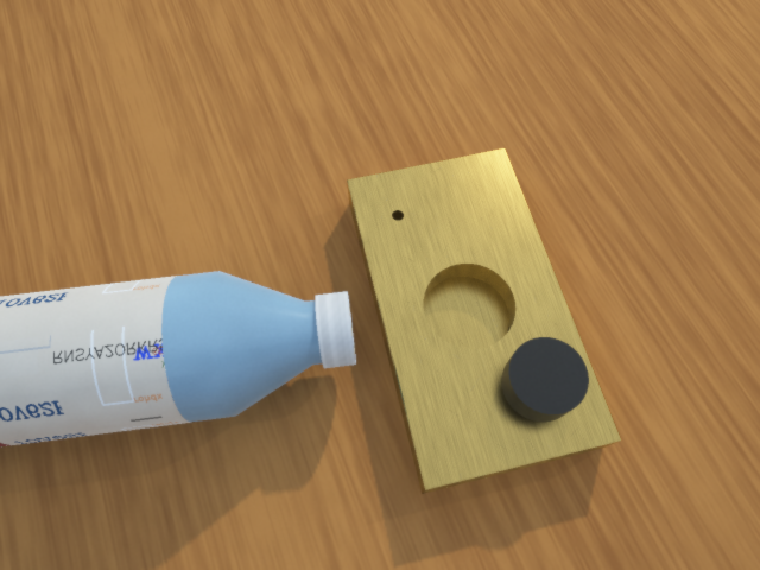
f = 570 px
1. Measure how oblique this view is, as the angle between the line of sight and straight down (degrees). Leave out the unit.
24
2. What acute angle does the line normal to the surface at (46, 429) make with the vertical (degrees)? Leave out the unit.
73
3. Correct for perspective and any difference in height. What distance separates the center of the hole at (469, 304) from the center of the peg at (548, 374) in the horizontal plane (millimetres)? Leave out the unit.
43
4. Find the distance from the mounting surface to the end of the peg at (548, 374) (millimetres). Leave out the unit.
15
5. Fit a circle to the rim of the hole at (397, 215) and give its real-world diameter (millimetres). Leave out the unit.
6
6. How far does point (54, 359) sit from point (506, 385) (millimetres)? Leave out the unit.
165
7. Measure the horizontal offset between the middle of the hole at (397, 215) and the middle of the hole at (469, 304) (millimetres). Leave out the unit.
54
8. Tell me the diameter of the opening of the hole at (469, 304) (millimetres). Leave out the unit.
40
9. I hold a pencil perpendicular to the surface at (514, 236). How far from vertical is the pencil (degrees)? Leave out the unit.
0
